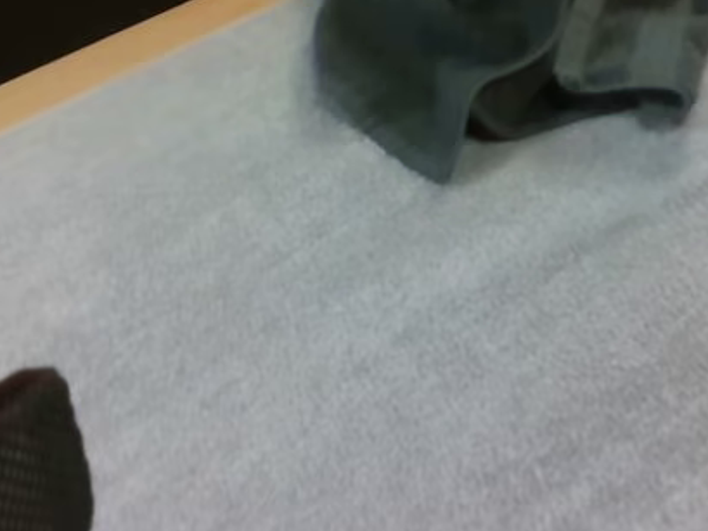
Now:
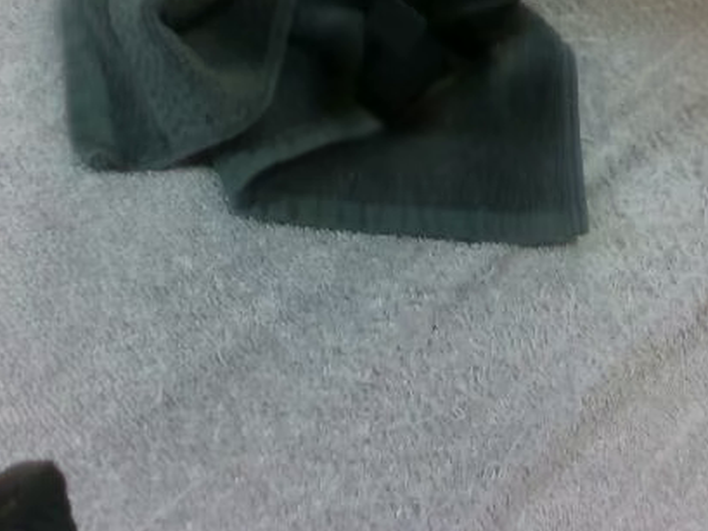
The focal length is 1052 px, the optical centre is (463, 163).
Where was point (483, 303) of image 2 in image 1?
out of view
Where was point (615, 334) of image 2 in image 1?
out of view
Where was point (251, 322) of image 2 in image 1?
[565, 507]
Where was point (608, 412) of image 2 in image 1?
out of view
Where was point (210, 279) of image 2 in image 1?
[528, 467]
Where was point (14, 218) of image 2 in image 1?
[372, 412]
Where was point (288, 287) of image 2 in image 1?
[596, 477]
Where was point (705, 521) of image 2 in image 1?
out of view
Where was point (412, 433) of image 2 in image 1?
out of view
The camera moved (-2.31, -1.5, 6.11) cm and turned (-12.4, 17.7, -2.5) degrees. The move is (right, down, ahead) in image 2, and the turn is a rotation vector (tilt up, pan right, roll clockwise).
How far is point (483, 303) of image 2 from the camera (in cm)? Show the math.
In image 1: out of view, so can't triangulate
Estimated depth ≈ 42.7 cm
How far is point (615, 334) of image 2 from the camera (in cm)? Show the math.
In image 1: out of view, so can't triangulate
Estimated depth ≈ 43.2 cm
